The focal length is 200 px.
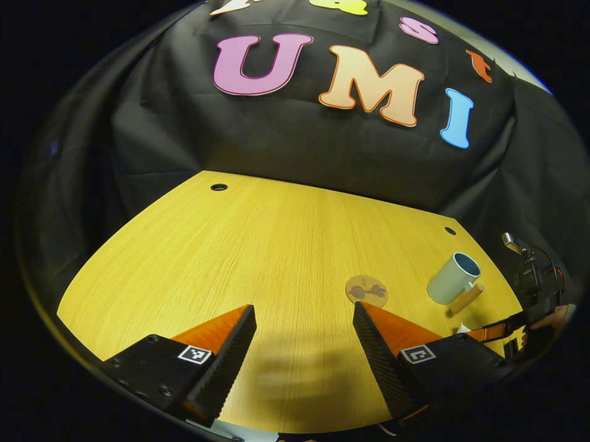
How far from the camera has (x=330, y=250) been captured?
40.0cm

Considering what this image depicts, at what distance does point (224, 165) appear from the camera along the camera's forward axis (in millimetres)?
634

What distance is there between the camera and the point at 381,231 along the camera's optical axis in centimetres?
50.4

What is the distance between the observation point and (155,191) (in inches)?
23.46

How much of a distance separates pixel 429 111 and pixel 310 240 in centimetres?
66.4

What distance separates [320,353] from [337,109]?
2.203 ft

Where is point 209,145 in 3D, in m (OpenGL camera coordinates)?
(-0.295, 0.291, -0.582)

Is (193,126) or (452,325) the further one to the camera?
(193,126)

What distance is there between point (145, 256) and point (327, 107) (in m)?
0.64

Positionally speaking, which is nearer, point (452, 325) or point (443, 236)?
point (452, 325)

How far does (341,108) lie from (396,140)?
223 millimetres

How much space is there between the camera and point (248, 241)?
1.243ft

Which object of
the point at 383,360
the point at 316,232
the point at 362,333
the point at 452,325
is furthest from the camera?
the point at 316,232

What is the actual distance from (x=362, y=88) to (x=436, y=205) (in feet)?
2.06

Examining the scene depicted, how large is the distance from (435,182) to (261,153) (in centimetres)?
68.2

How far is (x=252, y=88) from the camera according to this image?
0.46 meters

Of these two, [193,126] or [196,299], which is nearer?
[196,299]

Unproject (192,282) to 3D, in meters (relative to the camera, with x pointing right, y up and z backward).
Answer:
(-0.164, -0.108, -0.266)

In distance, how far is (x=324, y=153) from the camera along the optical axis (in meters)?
0.60

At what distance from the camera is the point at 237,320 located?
4.44 inches

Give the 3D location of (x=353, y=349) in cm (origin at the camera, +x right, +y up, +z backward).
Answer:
(7.8, -20.2, -20.8)

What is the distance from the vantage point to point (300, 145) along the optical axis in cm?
59.0

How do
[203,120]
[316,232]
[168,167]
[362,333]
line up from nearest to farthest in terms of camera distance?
[362,333]
[316,232]
[203,120]
[168,167]
